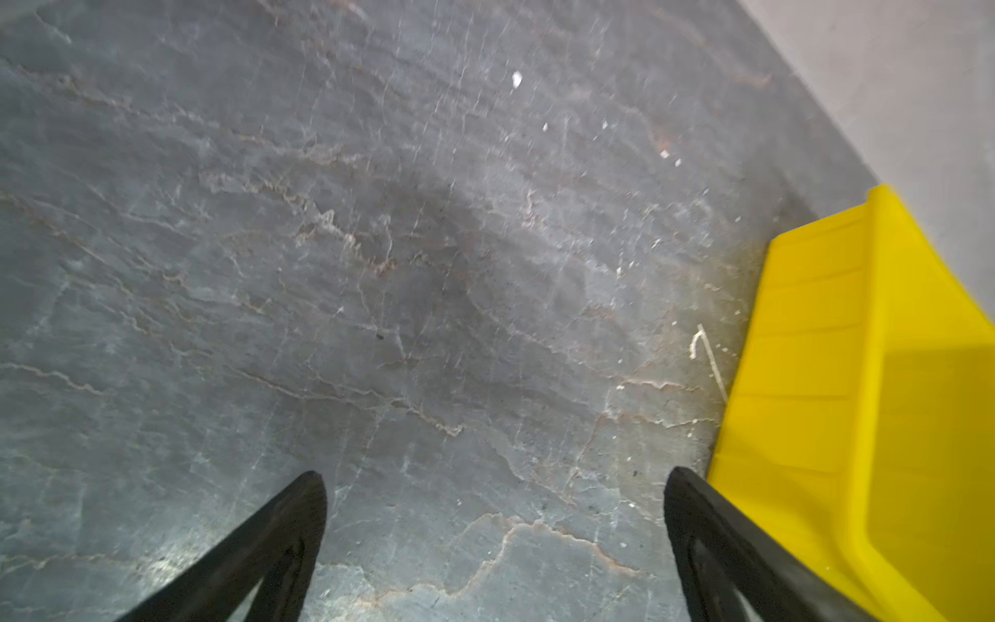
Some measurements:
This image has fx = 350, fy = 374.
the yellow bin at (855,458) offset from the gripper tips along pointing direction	0.050 meters
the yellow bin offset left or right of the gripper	0.168 meters to the right
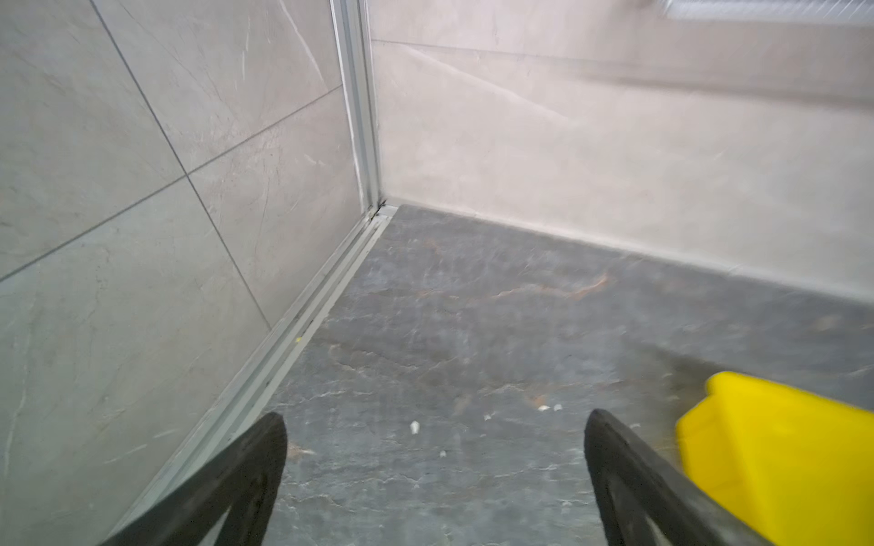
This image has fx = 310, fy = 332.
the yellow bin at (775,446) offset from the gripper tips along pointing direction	0.085 meters
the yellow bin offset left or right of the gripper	0.260 meters to the right
